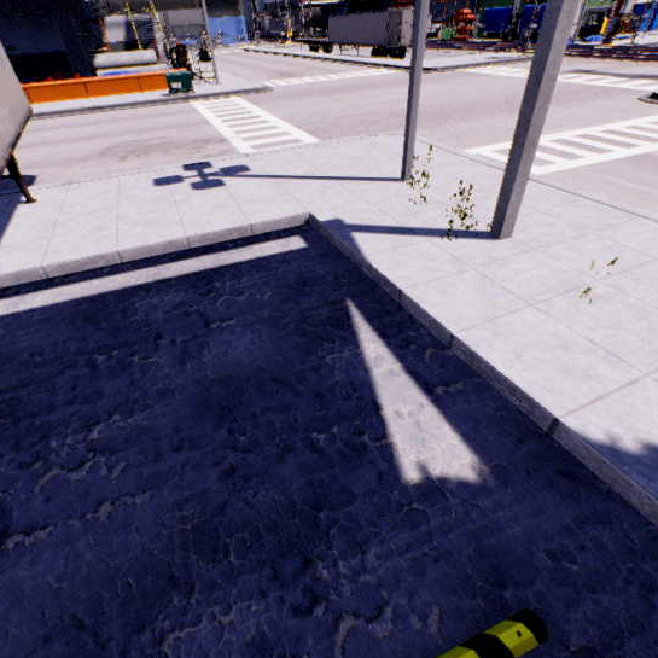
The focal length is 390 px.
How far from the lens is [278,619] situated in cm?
324

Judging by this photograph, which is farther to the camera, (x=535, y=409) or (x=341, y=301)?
(x=341, y=301)

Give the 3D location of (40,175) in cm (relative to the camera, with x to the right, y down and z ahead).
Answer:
(-918, -486, 1195)

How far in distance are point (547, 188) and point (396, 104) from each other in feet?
43.0

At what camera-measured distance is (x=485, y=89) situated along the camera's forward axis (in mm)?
21022

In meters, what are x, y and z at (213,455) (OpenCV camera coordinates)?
(-1.36, 1.47, 4.39)

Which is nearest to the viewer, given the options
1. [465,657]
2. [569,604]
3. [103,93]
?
[465,657]

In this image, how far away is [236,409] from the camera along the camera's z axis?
4881 mm

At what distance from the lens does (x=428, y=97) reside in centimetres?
2013

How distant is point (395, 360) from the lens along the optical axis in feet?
18.2

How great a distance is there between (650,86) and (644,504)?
24345mm

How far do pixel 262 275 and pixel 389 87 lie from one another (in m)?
21.7

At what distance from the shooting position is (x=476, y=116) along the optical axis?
15896 millimetres

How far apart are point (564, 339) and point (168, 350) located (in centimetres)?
525

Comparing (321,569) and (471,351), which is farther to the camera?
(471,351)

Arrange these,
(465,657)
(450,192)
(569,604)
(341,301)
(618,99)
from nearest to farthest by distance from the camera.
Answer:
(465,657)
(569,604)
(341,301)
(450,192)
(618,99)

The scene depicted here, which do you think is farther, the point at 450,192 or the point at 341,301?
the point at 450,192

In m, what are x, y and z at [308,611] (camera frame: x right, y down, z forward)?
(-0.19, 2.45, 3.29)

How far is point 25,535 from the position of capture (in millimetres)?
3705

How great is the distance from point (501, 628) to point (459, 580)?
44 cm

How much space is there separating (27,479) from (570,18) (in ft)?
27.6

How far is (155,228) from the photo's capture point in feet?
25.0

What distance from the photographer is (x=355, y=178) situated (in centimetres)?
960
